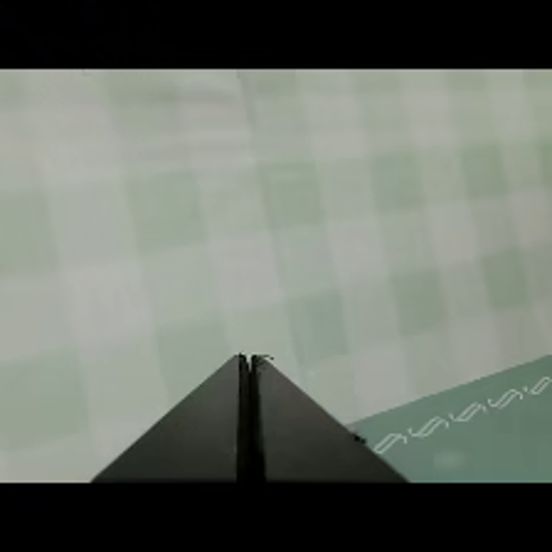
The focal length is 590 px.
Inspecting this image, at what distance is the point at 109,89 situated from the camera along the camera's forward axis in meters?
0.306

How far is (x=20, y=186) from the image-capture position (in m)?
0.283

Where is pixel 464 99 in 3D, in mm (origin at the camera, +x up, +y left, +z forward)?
(129, -144, 411)

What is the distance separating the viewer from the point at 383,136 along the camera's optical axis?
378mm

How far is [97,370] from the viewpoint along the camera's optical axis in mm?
289

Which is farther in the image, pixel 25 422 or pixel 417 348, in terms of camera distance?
pixel 417 348

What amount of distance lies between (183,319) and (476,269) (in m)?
0.211

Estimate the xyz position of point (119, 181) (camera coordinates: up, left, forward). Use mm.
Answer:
(54, 70, 303)

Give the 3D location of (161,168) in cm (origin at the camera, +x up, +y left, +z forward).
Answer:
(6.2, 5.1, 31.3)

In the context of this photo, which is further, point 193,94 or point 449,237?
point 449,237

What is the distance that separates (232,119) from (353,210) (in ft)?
0.301

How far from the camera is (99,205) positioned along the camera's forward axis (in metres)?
0.298

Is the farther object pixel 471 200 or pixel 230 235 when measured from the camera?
pixel 471 200

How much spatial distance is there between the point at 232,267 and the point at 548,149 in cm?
27.6

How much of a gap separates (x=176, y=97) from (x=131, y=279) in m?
0.103

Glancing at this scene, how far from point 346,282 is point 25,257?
0.180 m

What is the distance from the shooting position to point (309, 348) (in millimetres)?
341

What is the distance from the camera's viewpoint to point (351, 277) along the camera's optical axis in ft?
1.174

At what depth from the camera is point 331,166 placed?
0.359 metres

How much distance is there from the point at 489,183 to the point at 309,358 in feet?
0.622

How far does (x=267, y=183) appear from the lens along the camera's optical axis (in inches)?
13.36
